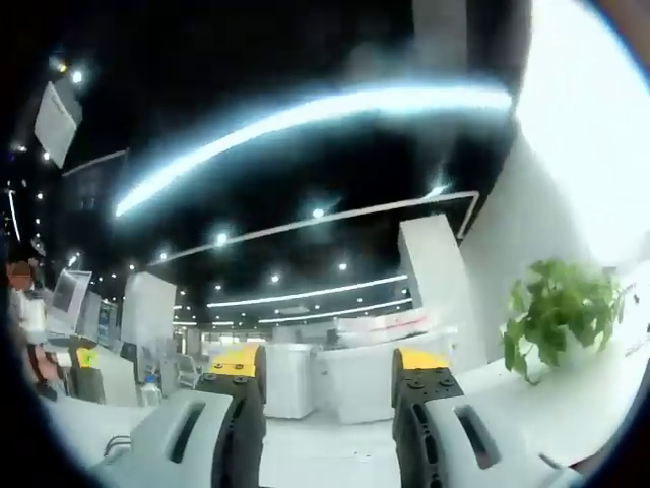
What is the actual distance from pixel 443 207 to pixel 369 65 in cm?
234.4

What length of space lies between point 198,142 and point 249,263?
8.809ft

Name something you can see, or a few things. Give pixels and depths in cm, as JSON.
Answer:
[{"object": "ceiling", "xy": [254, 244], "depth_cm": 353.5}]

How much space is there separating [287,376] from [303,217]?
2673 millimetres

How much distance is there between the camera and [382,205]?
110.25 inches

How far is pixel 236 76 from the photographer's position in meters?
1.310

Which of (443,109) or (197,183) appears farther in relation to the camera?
(197,183)

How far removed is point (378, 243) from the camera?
373.6 cm

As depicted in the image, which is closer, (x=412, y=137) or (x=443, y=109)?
(x=443, y=109)

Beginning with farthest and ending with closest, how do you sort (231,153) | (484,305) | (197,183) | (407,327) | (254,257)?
(254,257)
(484,305)
(197,183)
(231,153)
(407,327)

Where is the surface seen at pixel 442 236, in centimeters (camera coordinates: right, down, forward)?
(149.2, -11.9, 274.2)

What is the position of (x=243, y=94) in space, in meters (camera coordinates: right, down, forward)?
(-0.838, -1.375, 1.475)

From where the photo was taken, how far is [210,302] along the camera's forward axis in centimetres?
496.7

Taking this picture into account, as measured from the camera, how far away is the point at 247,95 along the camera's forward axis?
1.497 m

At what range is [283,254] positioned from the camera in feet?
12.618

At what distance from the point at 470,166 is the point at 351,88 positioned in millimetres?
1804

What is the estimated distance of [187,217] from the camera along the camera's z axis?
277.4cm

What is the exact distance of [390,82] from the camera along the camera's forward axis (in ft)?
4.944
